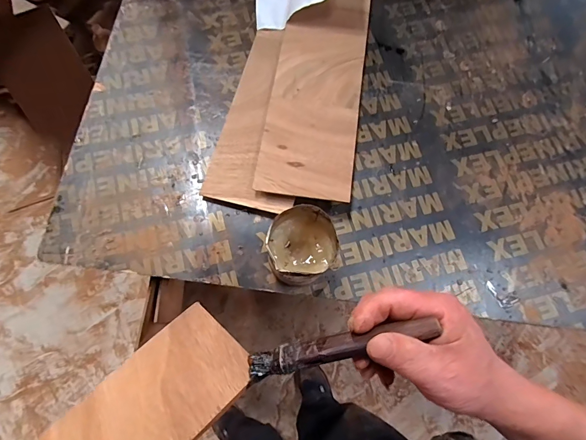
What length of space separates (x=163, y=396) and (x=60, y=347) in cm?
114.4

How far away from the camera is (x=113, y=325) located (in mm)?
1179

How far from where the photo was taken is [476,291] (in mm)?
500

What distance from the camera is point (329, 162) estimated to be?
1.674 feet

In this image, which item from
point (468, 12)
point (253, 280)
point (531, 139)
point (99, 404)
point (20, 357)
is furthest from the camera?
point (20, 357)

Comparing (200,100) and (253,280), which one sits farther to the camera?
(200,100)

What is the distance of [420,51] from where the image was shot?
606 millimetres

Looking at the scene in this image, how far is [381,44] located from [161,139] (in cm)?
41.5

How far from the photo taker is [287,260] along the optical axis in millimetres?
454

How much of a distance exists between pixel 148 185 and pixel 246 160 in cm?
15.4

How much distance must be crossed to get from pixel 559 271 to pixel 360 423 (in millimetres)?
423

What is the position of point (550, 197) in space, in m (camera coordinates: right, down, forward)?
(0.402, -0.035, 0.543)

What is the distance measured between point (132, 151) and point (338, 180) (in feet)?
1.063

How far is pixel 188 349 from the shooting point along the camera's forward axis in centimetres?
32.4

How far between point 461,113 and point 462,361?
0.475 m

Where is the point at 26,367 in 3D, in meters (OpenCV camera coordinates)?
(-0.890, 0.491, 1.129)

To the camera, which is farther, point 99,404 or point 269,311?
point 269,311

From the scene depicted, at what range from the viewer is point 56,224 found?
49.7 centimetres

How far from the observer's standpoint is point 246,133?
21.14 inches

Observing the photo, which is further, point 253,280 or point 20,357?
point 20,357

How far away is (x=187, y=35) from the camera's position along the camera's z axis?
1.958 ft

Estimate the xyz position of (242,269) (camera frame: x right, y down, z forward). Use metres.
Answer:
(-0.074, 0.071, 0.494)

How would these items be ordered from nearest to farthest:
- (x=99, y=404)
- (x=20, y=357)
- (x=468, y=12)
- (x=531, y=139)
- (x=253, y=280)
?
(x=99, y=404), (x=253, y=280), (x=531, y=139), (x=468, y=12), (x=20, y=357)
